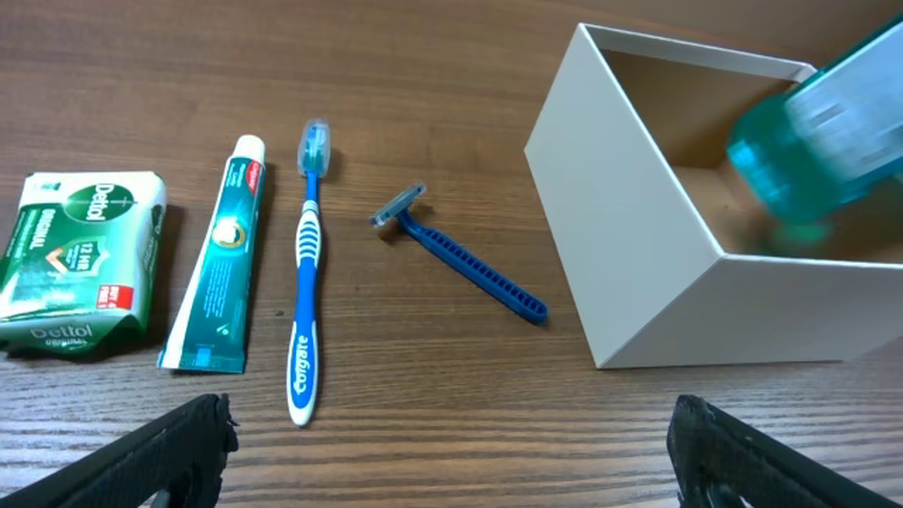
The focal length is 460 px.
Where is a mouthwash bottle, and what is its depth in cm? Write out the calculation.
Location: (816, 140)
Opposite edges: (810, 79), (879, 180)
Apparent size = √((879 − 810)² + (180 − 79)²) = 122 px
Physical size ≈ 6.9 cm
Depth = focal length × physical size / apparent size = 460 × 6.9 / 122 = 26.0 cm
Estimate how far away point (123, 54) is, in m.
0.328
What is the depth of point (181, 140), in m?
0.288
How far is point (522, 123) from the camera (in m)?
0.381
